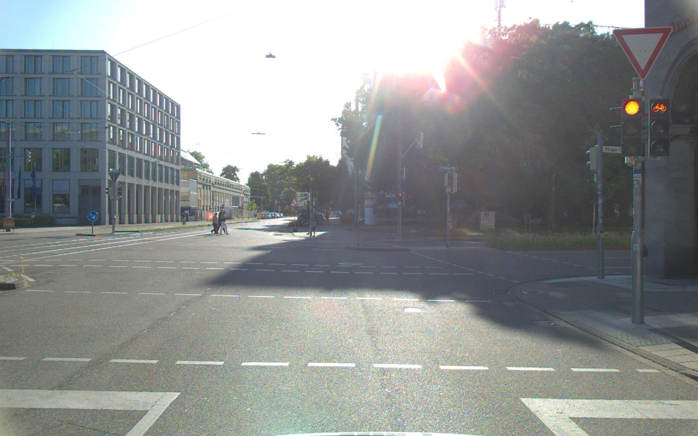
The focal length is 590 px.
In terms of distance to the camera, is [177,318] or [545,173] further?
[545,173]

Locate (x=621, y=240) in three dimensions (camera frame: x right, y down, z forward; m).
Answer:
(11.26, 1.06, 24.81)

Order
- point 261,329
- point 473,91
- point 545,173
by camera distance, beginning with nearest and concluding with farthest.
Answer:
point 261,329 < point 473,91 < point 545,173

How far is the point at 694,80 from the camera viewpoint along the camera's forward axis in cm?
1335

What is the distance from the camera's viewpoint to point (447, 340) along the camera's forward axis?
25.4 feet

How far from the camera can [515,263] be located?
19.1m

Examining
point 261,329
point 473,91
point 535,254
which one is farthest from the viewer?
point 473,91

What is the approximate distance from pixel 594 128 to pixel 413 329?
123 feet

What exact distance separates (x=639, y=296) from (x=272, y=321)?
22.5ft

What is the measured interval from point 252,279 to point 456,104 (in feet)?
107

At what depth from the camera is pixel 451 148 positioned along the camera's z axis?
43.0 m

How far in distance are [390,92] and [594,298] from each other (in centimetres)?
3996

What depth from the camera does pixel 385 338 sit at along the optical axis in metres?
7.63

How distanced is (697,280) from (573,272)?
420 cm

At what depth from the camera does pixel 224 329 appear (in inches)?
316

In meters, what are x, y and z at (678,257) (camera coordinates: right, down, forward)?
(7.55, 0.96, 13.68)

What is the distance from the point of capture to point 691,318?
8.70 meters

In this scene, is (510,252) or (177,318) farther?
(510,252)

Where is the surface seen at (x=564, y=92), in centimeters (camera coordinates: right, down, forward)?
(1487, -822, 4157)

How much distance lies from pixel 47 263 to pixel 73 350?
12113 millimetres

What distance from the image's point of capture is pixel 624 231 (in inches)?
1027

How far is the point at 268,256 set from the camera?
67.9ft

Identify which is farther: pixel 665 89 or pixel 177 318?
pixel 665 89
